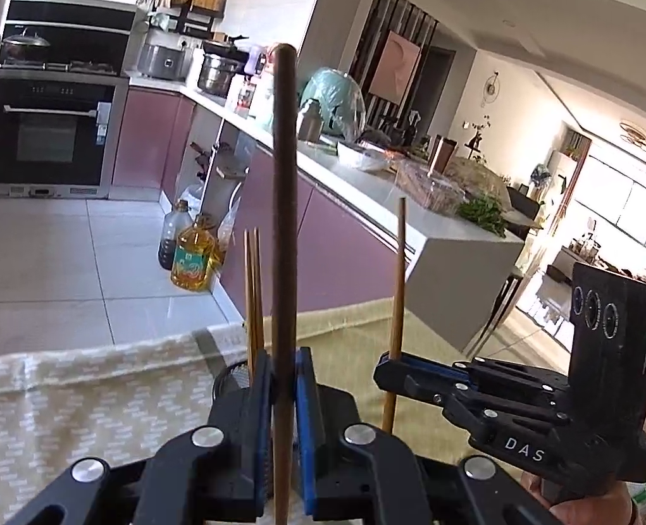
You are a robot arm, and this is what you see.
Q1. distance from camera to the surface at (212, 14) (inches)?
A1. Looking through the camera, the surface at (212, 14) is about 89.5 inches away.

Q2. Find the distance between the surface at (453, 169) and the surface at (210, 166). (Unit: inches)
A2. The direct distance between the surface at (453, 169) and the surface at (210, 166) works out to 57.2 inches.

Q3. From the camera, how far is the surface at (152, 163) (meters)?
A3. In camera coordinates, the surface at (152, 163) has a depth of 2.210 meters.

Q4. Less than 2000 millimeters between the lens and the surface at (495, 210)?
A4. Yes

